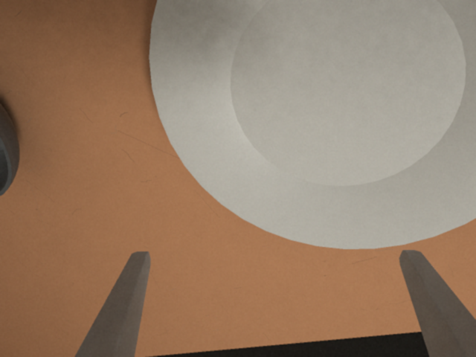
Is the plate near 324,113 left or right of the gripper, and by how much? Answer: From here, 4.0 cm right.
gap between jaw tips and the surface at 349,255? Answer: The surface at 349,255 is 18.8 cm away.
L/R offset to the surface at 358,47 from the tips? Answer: Roughly 5.1 cm right.
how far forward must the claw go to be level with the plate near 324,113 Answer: The plate near 324,113: 12.0 cm.
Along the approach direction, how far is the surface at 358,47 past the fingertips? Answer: Estimated 11.9 cm.
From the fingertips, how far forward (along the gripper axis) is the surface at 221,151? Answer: Roughly 12.8 cm ahead of the tips.
